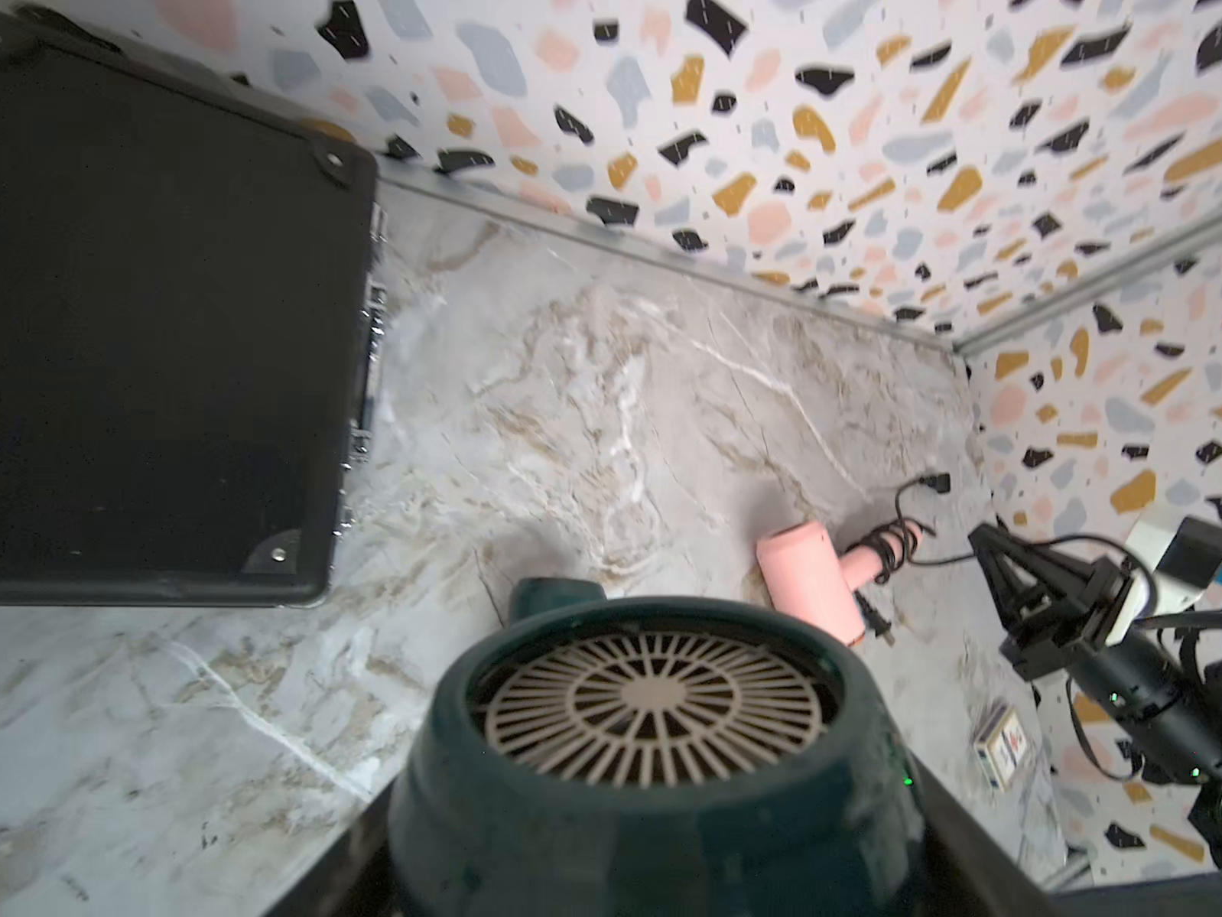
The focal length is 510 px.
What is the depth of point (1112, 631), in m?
0.351
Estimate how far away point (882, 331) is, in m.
0.746
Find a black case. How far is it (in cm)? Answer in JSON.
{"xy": [157, 242], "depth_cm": 29.2}
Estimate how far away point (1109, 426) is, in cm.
71.9
